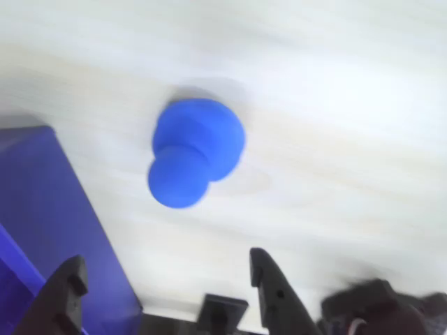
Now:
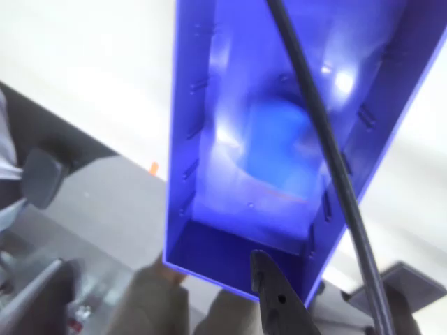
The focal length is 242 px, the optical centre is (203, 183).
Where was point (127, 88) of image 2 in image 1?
out of view
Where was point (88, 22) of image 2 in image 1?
out of view
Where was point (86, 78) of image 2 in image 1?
out of view
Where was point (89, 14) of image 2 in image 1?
out of view
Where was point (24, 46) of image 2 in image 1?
out of view
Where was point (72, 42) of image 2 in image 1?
out of view
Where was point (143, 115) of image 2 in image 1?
out of view
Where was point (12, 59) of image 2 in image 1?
out of view
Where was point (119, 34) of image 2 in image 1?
out of view
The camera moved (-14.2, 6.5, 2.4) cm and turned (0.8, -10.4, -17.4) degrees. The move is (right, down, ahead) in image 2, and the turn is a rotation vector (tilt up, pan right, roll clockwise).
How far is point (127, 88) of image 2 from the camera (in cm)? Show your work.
Same point in image 1: out of view, so can't triangulate
Depth by eye ≈ 23.6 cm
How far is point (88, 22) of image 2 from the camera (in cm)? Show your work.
Same point in image 1: out of view, so can't triangulate
Depth by eye ≈ 22.9 cm
